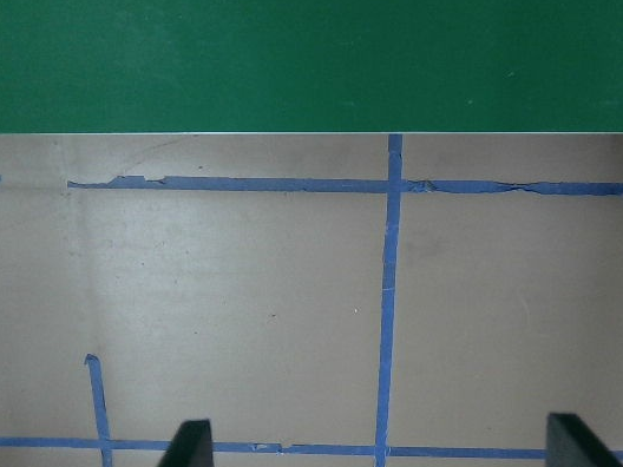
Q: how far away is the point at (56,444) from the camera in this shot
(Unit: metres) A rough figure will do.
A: 0.50 m.
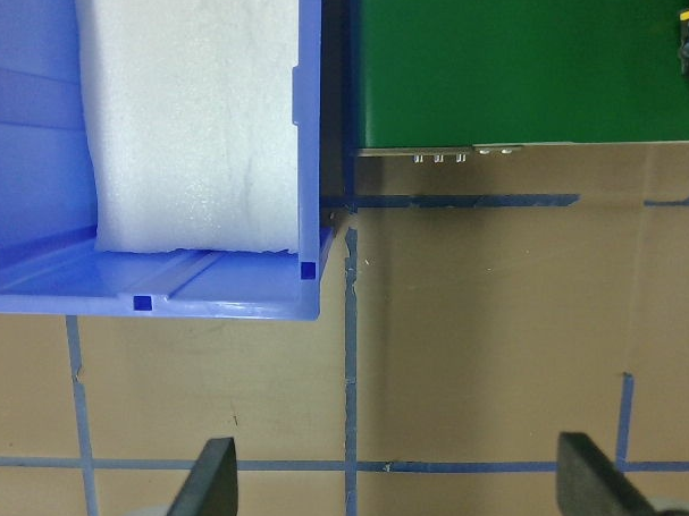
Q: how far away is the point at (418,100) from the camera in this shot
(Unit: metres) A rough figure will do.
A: 0.34 m.
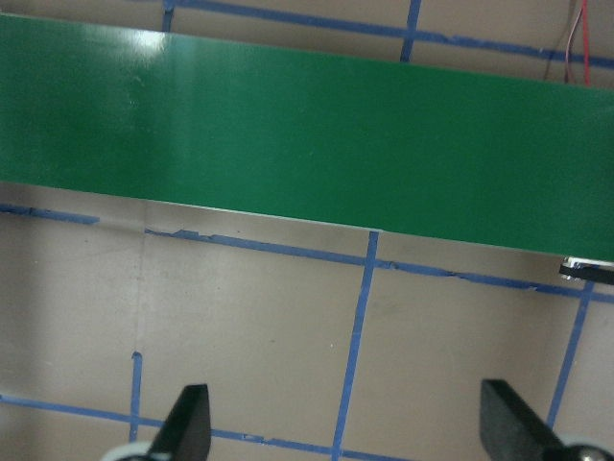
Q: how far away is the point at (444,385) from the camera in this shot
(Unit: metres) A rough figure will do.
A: 0.51 m.
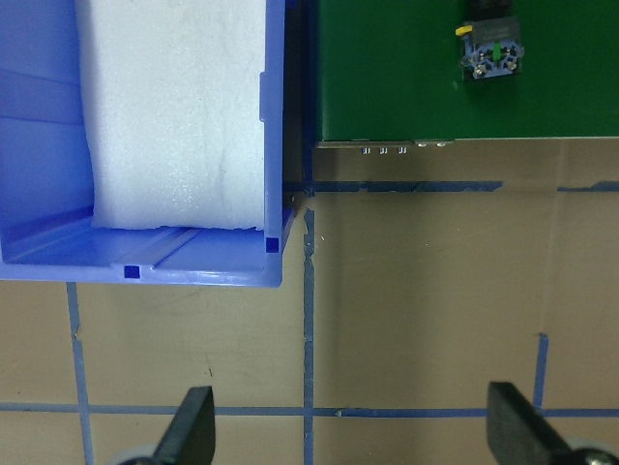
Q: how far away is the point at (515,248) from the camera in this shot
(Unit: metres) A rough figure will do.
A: 0.44 m.
